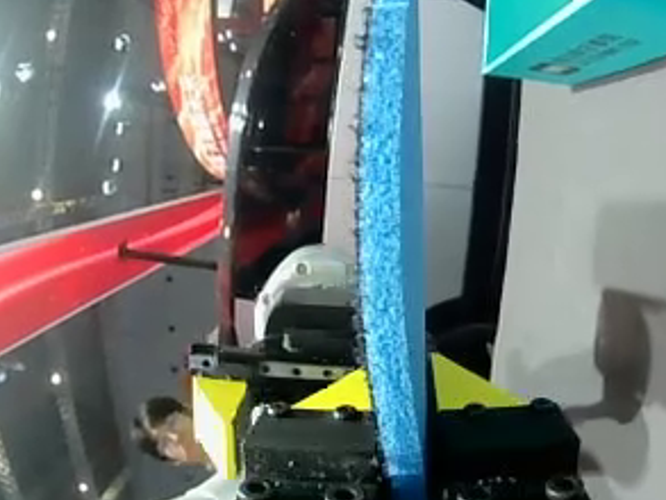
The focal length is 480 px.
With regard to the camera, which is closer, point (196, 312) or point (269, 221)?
point (269, 221)

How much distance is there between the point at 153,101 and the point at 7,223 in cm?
243.8

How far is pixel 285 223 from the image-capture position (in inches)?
107.64

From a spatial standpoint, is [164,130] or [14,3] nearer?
[14,3]

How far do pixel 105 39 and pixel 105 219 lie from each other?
7.536 feet

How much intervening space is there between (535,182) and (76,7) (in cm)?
592.1

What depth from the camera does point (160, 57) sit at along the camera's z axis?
220.99 inches

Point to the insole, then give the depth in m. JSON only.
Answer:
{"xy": [389, 117], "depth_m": 0.059}

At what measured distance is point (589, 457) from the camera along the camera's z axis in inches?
19.47

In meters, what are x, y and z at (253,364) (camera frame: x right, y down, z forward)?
(-0.041, 0.058, 0.239)

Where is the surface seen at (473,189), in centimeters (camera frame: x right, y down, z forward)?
(76.2, -32.3, 252.8)

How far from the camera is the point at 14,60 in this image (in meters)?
4.173

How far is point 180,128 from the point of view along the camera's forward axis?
580.1cm

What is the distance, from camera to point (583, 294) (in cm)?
56.6

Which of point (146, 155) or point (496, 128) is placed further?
point (146, 155)

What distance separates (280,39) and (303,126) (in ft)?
1.629

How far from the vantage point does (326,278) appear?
328mm

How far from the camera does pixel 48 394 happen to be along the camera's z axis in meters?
5.375
